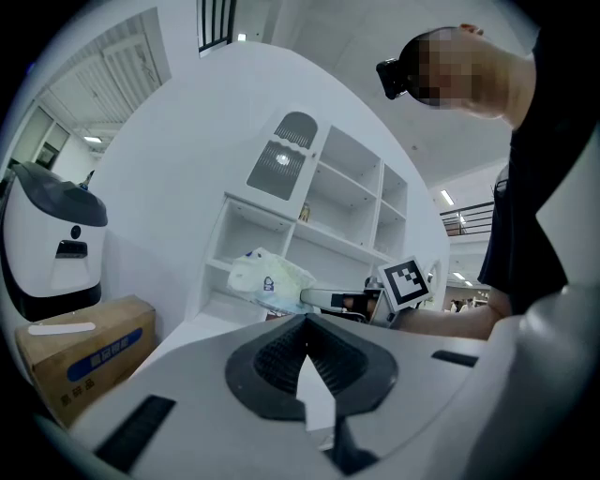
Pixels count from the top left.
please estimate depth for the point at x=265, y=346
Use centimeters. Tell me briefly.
It's 6.2 cm away.

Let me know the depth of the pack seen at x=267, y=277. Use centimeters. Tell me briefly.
Maybe 20.1 cm.

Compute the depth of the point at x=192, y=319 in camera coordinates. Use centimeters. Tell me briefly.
It's about 41.7 cm away.

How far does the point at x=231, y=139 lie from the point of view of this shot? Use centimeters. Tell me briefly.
Roughly 72.3 cm.

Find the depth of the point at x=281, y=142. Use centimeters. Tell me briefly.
54.8 cm from the camera.

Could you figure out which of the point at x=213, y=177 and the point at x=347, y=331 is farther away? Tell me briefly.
My answer is the point at x=213, y=177.

